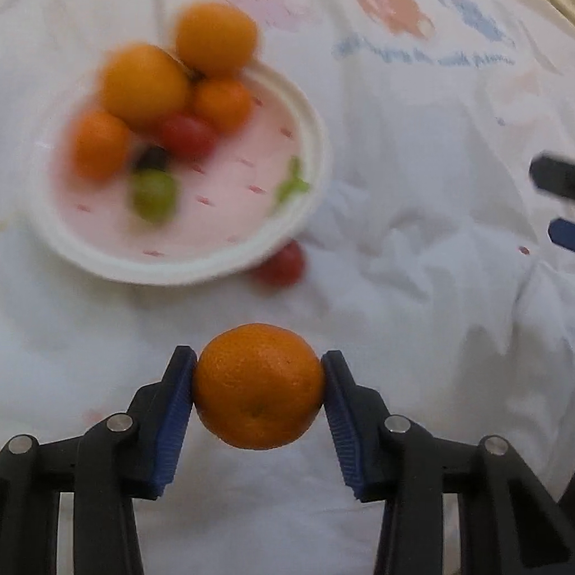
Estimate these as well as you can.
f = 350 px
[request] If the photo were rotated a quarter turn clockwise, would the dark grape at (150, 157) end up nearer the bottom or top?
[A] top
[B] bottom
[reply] [A] top
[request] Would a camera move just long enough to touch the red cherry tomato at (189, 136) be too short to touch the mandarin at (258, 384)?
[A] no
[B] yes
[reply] [A] no
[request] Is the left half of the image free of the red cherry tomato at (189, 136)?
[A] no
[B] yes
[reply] [A] no
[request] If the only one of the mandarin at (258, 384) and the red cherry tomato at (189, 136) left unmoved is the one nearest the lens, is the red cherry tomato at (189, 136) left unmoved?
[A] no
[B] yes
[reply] [A] no
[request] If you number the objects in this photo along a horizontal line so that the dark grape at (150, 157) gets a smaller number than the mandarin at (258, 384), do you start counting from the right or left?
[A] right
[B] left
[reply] [B] left
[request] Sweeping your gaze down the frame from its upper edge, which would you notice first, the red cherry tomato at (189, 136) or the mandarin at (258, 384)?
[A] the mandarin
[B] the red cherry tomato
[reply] [B] the red cherry tomato
